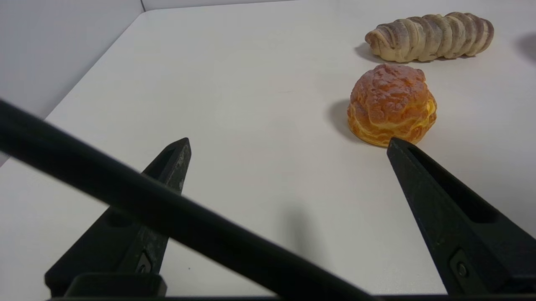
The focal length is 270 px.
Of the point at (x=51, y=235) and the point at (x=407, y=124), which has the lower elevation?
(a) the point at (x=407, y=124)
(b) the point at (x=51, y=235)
b
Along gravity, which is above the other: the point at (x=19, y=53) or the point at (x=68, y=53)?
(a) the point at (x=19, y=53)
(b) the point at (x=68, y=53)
a
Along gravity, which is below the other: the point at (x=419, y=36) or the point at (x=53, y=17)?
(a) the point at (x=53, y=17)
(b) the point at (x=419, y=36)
b
